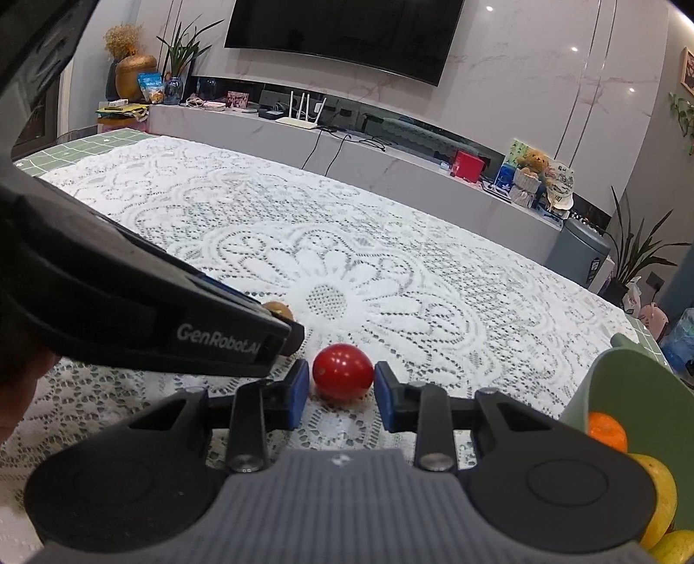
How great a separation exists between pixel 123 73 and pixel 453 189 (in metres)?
2.18

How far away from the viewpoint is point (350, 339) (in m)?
0.20

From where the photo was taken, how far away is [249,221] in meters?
0.30

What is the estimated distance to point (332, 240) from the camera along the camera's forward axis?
30.4 cm

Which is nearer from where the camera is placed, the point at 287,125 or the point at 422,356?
the point at 422,356

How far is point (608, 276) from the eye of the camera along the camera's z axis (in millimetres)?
1275

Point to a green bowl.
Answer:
(625, 382)

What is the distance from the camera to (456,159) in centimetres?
140.8

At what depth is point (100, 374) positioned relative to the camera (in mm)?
129

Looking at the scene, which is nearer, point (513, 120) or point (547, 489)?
point (547, 489)

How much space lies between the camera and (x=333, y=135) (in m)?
1.40

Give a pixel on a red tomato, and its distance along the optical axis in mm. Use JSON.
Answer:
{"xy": [343, 371], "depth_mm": 139}

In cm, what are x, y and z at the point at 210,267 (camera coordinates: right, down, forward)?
(-9.6, -1.8, 22.3)

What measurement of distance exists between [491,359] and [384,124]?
1627mm

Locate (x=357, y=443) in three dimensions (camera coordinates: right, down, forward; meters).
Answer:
(0.007, 0.073, 0.145)

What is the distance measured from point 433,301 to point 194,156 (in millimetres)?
405

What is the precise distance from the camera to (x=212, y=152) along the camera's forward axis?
0.46 metres

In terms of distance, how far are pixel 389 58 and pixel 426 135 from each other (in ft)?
1.49

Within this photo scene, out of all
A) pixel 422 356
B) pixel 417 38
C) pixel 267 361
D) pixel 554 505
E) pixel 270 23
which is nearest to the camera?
pixel 554 505
